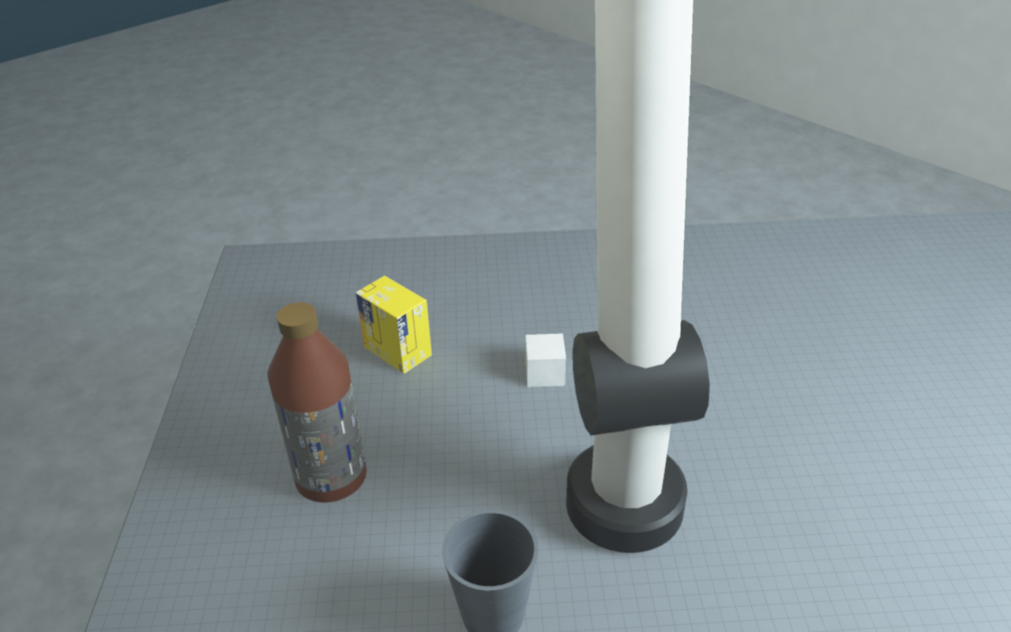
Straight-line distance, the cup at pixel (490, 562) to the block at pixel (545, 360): nine inches.
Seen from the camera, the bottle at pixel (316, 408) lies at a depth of twenty-seven inches.
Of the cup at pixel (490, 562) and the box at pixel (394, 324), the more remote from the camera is the box.
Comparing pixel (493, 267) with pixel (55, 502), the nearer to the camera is pixel (493, 267).
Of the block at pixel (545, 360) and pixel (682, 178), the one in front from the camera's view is pixel (682, 178).
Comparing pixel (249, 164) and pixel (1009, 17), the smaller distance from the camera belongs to pixel (1009, 17).
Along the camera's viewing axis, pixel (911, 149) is one hundred four inches out.
